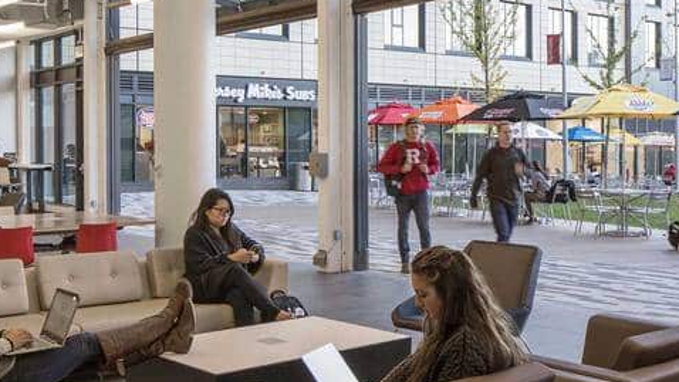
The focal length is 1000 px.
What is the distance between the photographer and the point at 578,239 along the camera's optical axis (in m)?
14.3

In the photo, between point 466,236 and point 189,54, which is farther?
point 466,236

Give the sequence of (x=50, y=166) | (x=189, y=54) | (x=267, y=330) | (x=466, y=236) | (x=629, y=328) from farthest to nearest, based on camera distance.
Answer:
(x=50, y=166) > (x=466, y=236) > (x=189, y=54) > (x=267, y=330) > (x=629, y=328)

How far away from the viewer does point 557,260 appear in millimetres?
11902

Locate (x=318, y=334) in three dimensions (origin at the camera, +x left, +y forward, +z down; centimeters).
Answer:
(11, 550, 79)

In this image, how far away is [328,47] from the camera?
10893 mm

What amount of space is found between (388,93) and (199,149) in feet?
44.4

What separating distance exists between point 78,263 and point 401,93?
57.3 feet

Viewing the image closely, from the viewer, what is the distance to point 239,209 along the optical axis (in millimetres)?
20504

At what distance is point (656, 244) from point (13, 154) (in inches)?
510

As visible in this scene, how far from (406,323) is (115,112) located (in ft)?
36.4

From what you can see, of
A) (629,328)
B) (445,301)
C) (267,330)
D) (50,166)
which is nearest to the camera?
(445,301)

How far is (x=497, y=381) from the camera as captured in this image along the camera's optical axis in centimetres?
310

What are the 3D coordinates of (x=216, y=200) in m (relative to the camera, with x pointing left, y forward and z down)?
(0.85, 6.86, 0.07)

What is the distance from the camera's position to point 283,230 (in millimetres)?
15858

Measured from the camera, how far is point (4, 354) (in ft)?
14.5

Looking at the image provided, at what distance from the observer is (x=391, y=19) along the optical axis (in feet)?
72.0

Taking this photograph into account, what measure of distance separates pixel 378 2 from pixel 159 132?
2691 mm

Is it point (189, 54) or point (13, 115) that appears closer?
point (189, 54)

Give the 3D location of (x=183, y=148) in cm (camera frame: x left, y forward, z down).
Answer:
(162, 1035, -44)

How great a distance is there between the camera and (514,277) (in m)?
6.14

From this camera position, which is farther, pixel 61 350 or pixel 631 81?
pixel 631 81

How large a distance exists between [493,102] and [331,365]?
12515 mm
